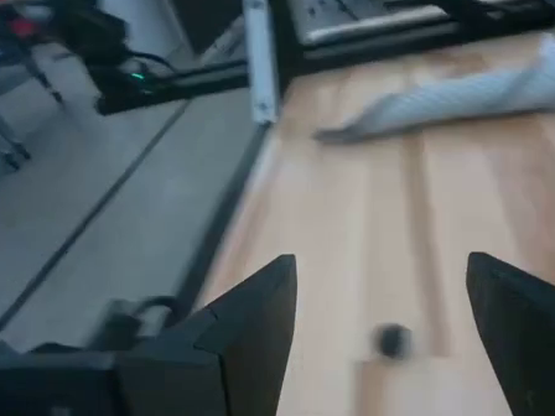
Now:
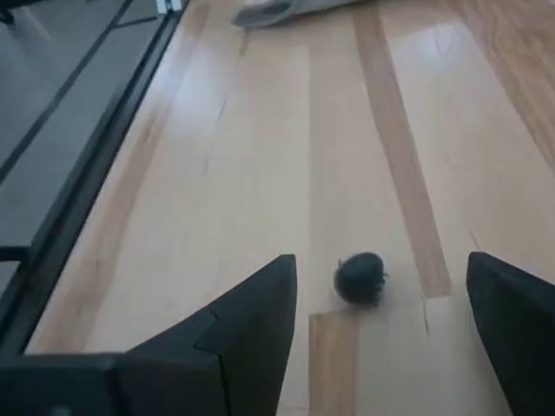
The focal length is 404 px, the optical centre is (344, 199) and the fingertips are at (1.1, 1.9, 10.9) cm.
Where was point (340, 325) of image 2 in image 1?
[377, 370]
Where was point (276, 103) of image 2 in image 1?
[340, 205]
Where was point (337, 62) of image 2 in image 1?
[385, 175]
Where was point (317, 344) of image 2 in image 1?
[361, 381]
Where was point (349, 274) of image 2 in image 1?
[383, 335]
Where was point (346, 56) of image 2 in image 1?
[392, 171]
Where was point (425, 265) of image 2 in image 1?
[436, 331]
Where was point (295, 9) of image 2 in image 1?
[359, 132]
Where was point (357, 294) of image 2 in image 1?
[388, 349]
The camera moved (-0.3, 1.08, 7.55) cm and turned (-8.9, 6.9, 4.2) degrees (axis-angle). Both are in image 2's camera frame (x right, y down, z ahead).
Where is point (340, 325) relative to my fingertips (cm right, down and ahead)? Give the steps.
Match in image 1: (377, 370)
Lens distortion: small
Corrected for the turn = (377, 370) rotated by (8.9, -6.9, -4.2) degrees = (337, 299)
Disparity in y = 299 - 325 = -26 px
Pixels from centre = 299 - 199 = 100 px
Depth = (focal length * move down - pixels from centre * move ahead) / disparity = (404 * 1.08 - 100 * 7.55) / (-26) = (436.32 - 755) / (-26) = -318.68 / (-26) = 12.3 cm
Right of the camera = (x - centre x) * depth / focal length = (340 - 344) * 12.3 / 404 = -0.1 cm
Down from the camera = (y - centre y) * depth / focal length = (325 - 199) * 12.3 / 404 = 3.8 cm
Offset = (right, down, depth) - fingertips = (-0.1, 3.8, 12.3) - (1.1, 1.9, 10.9) = (-1.2, 1.9, 1.4) cm
Is that point where the fingertips would close? no
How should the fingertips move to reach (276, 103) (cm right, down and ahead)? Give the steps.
Match in image 1: (340, 205)
Lens distortion: small
Corrected for the turn = (340, 205) rotated by (8.9, -6.9, -4.2) degrees = (289, 144)
Disparity in y = 144 - 103 = 41 px
Pixels from centre = 144 - 199 = -55 px
Depth = (focal length * move down - pixels from centre * move ahead) / disparity = (404 * 1.08 - (-55) * 7.55) / 41 = (436.32 - (-415.25)) / 41 = 851.57 / 41 = 20.8 cm
Right of the camera = (x - centre x) * depth / focal length = (276 - 344) * 20.8 / 404 = -3.5 cm
Down from the camera = (y - centre y) * depth / focal length = (103 - 199) * 20.8 / 404 = -4.9 cm
Offset = (right, down, depth) - fingertips = (-3.5, -4.9, 20.8) - (1.1, 1.9, 10.9) = (-4.6, -6.8, 9.9) cm
Is that point where the fingertips would close? no
